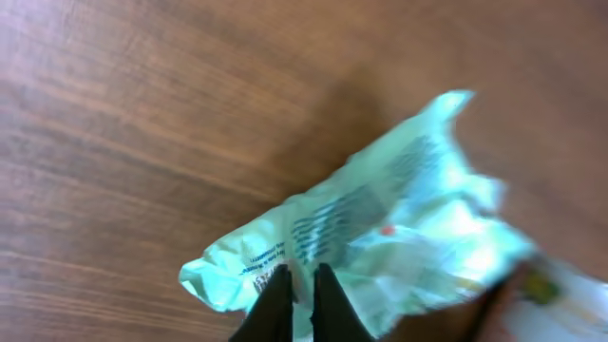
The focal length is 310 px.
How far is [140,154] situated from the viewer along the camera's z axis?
0.11m

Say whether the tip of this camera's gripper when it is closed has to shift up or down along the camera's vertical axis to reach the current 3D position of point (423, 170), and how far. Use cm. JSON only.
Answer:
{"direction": "up", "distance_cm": 3.4}

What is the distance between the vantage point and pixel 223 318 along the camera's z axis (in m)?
0.13

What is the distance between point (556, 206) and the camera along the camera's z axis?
7.28 inches

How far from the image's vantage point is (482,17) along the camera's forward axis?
147mm

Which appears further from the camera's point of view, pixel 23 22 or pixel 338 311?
pixel 23 22

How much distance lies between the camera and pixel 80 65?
10.4 centimetres

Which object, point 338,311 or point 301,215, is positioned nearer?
point 338,311

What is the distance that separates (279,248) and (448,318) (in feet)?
0.41

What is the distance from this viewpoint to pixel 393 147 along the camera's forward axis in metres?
0.11

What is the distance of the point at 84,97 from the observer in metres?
0.11

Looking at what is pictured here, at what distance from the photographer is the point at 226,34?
11.6cm

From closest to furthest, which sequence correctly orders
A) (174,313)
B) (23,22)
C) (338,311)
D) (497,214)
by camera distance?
1. (338,311)
2. (23,22)
3. (174,313)
4. (497,214)

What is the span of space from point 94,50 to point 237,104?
0.167ft

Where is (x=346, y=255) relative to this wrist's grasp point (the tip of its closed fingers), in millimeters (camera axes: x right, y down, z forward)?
(15, -5, 9)

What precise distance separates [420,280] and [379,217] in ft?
0.08

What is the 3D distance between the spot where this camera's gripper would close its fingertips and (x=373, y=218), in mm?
32

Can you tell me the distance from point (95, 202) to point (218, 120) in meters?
0.05

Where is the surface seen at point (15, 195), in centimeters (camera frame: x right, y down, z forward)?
(-9.9, 0.8, 10.4)

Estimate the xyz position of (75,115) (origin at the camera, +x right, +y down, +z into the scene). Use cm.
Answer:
(-8.0, -2.0, 10.6)

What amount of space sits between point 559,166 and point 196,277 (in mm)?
206

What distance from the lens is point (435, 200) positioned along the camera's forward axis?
10.3 centimetres

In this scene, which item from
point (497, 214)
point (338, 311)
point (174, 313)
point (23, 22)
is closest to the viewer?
point (338, 311)

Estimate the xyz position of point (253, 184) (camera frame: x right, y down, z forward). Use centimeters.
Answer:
(-2.1, 0.5, 12.8)

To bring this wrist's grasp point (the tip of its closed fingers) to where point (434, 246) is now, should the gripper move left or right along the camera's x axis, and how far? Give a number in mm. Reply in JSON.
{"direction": "right", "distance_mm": 44}

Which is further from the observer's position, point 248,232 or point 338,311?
point 248,232

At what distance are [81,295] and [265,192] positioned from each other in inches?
3.14
